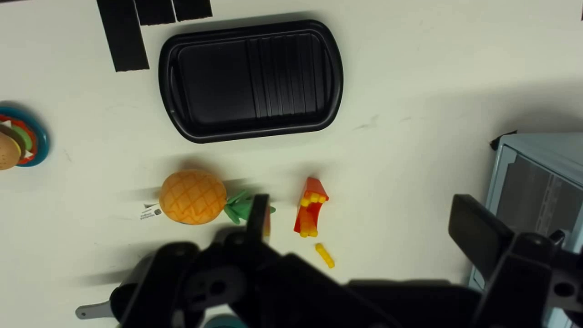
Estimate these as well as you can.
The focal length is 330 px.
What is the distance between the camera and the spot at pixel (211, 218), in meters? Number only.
0.506
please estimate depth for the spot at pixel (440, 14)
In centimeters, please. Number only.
46.3
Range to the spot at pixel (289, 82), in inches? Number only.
19.2
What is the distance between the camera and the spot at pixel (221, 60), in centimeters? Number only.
47.6
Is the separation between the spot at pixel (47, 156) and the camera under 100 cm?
Yes
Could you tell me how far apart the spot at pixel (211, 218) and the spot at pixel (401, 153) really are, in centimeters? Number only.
31.7
